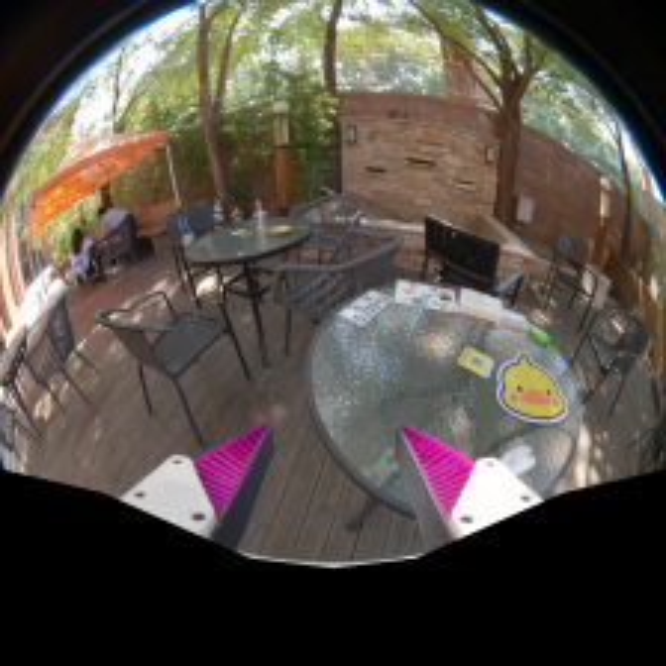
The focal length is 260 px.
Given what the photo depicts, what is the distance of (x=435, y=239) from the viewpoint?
1285 millimetres

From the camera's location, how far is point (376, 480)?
38.3 centimetres

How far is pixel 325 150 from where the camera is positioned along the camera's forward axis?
3.184 m

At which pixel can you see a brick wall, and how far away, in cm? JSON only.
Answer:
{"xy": [417, 150], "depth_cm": 314.8}

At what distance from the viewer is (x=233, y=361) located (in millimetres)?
1650

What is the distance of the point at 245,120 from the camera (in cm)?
279.3

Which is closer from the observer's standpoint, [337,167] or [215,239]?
[215,239]

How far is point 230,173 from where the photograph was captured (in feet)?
11.615

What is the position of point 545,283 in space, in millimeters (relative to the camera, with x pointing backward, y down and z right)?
(-2292, -582, 2558)

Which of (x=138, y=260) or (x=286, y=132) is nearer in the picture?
(x=286, y=132)

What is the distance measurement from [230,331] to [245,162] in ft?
11.466

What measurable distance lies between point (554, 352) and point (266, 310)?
77.92 inches

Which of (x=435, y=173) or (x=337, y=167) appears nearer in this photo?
(x=435, y=173)

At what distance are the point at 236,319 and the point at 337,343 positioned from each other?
158.5 centimetres

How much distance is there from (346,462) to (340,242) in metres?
1.331

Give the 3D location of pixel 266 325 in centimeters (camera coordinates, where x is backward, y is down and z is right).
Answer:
(-195.2, -5.1, -51.6)

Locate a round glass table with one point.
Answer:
(382, 382)

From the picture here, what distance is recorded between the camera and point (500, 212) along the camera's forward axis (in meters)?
3.223

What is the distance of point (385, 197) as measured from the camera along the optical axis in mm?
3808
